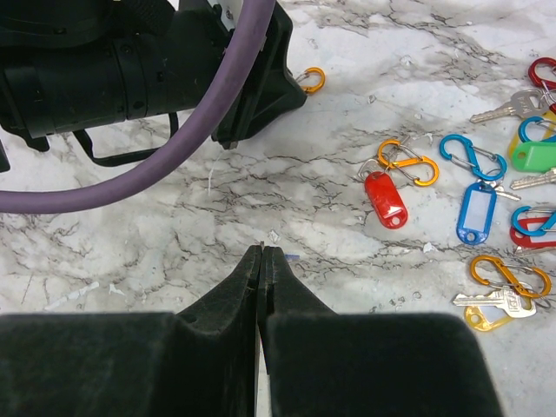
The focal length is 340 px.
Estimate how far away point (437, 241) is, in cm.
26.2
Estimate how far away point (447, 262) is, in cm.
25.7
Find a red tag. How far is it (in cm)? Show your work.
Location: (380, 190)
Opposite edges: (372, 172), (399, 227)
Size in pixels = √((399 - 372)² + (227 - 172)²) = 61 px
Physical size ≈ 4.8 cm
Depth = focal length · physical size / size in pixels = 340 · 4.8 / 61 = 26.8 cm
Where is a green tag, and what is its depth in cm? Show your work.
Location: (533, 156)
Opposite edges: (533, 142), (533, 171)
Size in pixels = 171 - 142 = 29 px
Physical size ≈ 2.2 cm
Depth = focal length · physical size / size in pixels = 340 · 2.2 / 29 = 25.8 cm
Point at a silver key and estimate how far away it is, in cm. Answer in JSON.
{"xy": [519, 106], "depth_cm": 26.4}
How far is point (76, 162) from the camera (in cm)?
35.0
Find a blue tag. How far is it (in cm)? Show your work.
Location: (479, 199)
Opposite edges: (469, 244), (483, 183)
Size in pixels = √((483 - 469)² + (244 - 183)²) = 63 px
Physical size ≈ 4.8 cm
Depth = focal length · physical size / size in pixels = 340 · 4.8 / 63 = 25.9 cm
